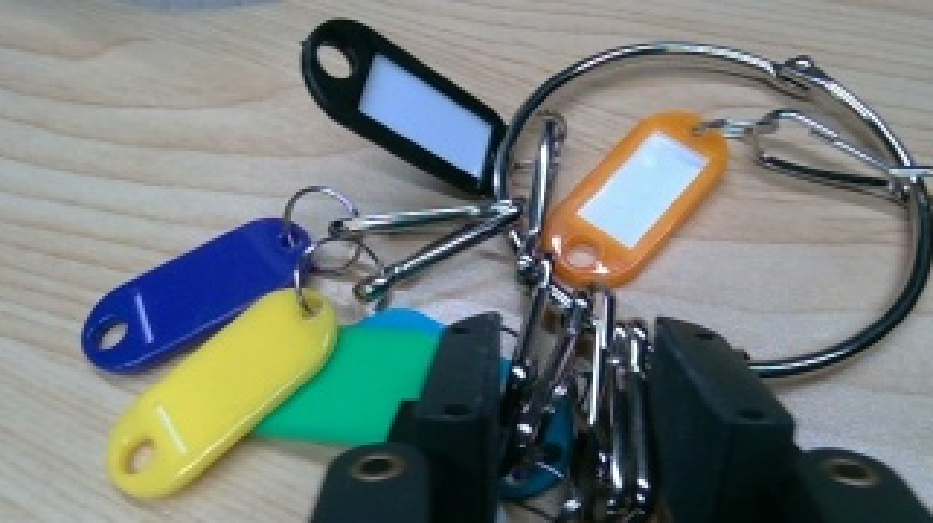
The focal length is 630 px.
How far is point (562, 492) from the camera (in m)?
0.103
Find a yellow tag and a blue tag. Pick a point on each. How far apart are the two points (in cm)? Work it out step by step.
Yellow tag: at (233, 382), depth ≈ 11.3 cm
Blue tag: at (170, 309), depth ≈ 12.3 cm
Gap in the image plane ≈ 2.2 cm
Depth gap = 12.3 − 11.3 = 1.0 cm
Straight-line distance = √(gap in the image plane² + depth gap²) = √(2.2² + 1.0²) = 2.4 cm
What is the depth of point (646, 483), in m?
0.087
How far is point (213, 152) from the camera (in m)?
0.147
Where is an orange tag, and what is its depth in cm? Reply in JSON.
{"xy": [646, 184], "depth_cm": 13.2}
